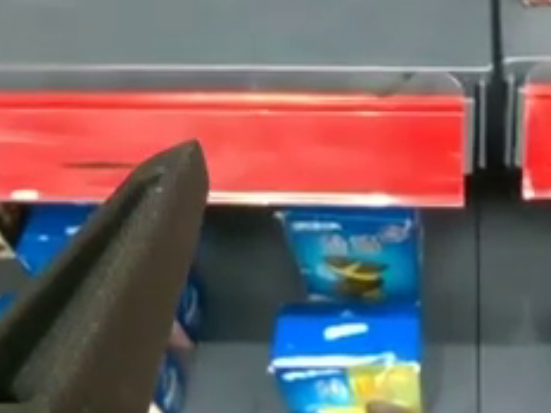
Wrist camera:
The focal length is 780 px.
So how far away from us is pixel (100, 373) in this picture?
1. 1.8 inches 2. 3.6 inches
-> 2. 3.6 inches
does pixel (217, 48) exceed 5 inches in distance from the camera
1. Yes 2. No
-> 1. Yes
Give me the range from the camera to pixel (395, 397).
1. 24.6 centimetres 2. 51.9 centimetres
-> 2. 51.9 centimetres
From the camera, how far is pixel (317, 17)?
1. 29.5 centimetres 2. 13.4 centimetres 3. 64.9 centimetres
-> 1. 29.5 centimetres
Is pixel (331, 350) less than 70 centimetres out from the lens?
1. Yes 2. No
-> 1. Yes
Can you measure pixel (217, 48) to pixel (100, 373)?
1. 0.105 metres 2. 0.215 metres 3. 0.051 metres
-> 2. 0.215 metres
